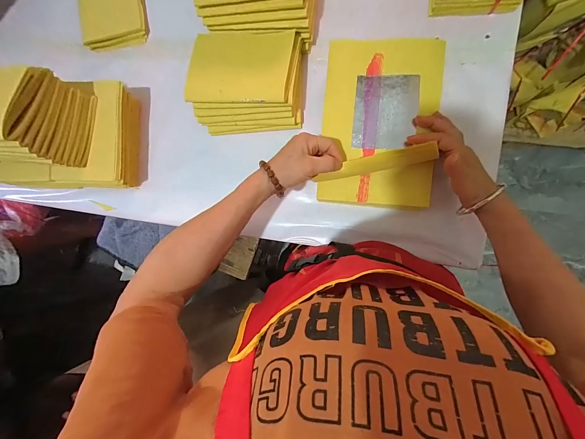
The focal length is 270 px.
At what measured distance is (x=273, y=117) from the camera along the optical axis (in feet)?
1.350

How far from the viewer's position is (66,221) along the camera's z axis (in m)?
1.516

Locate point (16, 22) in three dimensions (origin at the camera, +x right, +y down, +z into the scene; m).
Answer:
(-0.556, -0.397, 0.536)

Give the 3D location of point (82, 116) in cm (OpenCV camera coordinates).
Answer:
(-33.0, -16.3, 41.8)

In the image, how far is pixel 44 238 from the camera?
4.691 ft

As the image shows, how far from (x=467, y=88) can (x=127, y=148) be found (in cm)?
55.0

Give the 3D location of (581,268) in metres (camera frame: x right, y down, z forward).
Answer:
(1.264, 0.215, 1.159)

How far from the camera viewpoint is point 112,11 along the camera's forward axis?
49.5 centimetres

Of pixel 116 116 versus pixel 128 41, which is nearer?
pixel 116 116

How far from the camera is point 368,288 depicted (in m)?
0.207

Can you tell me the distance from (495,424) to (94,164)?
0.556 meters

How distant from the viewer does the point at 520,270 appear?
0.299m

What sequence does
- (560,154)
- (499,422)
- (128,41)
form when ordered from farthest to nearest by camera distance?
(560,154) → (128,41) → (499,422)

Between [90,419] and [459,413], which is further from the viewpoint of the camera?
[90,419]

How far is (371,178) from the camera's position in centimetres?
38.3

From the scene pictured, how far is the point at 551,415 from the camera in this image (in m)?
0.124

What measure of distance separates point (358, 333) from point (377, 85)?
0.353 meters

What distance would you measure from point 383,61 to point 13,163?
64.0 cm

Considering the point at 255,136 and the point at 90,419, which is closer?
the point at 90,419

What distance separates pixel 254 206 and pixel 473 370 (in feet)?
0.851

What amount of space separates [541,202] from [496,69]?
1.112m

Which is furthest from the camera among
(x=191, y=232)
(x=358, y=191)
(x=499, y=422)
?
(x=358, y=191)

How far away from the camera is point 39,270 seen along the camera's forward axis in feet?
4.929
